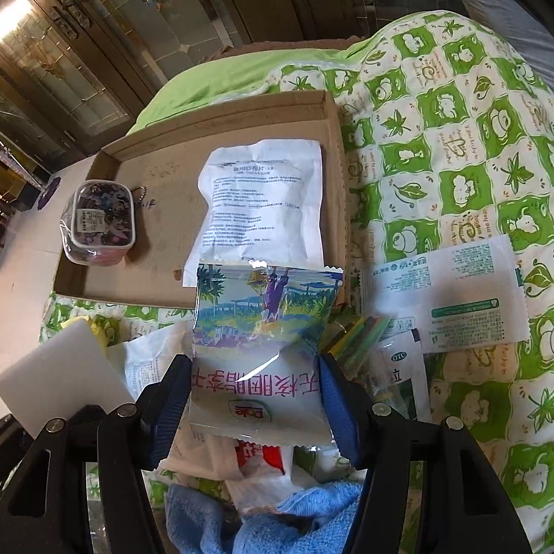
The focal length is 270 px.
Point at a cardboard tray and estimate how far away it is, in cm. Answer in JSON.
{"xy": [163, 156], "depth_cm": 27.2}
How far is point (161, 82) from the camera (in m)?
0.88
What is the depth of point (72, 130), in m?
1.23
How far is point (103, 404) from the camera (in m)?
0.12
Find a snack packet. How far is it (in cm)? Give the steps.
Location: (260, 322)
Opposite edges: (193, 349), (315, 358)
Size in pixels = √((315 − 193)² + (358 − 349)²) = 122 px
Actual size ≈ 5.5 cm
Depth = focal length × actual size ÷ size in pixels = 270 × 5.5 ÷ 122 = 12.2 cm
